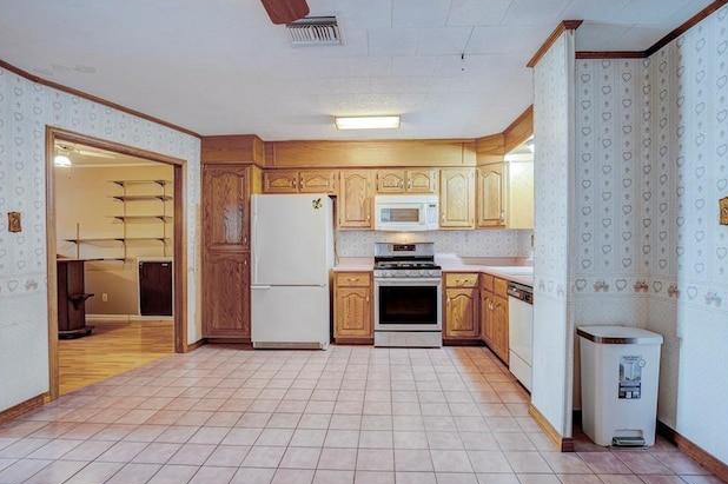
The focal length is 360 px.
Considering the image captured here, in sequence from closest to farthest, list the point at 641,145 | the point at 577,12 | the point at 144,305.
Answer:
the point at 577,12
the point at 641,145
the point at 144,305

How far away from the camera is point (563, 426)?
1981 millimetres

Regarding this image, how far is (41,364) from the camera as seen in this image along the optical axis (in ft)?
8.61

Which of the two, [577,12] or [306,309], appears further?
[306,309]

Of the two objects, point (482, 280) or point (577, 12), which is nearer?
point (577, 12)

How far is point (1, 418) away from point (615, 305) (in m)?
4.02

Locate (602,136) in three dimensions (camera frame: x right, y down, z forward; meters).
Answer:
(1.47, -0.65, 2.19)

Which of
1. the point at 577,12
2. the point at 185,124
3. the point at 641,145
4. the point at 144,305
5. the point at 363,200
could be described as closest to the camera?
the point at 577,12

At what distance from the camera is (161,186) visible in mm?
5357

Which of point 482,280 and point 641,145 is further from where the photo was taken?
point 482,280

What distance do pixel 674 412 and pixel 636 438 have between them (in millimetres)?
277

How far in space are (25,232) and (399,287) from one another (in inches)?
125

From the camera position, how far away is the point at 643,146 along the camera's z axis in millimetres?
2173

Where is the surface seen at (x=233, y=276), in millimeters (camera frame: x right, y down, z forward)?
(-1475, 386, 4059)

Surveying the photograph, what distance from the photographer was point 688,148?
1.97 meters

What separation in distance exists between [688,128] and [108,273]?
671 centimetres

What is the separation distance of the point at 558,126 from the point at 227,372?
324cm

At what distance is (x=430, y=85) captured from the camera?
8.78 feet

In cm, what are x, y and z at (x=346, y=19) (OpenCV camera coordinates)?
(-9, -116, 187)

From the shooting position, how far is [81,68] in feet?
8.00

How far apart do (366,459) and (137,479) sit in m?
1.16

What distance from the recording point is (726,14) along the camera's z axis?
5.68 feet

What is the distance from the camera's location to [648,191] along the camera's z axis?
2.17 m
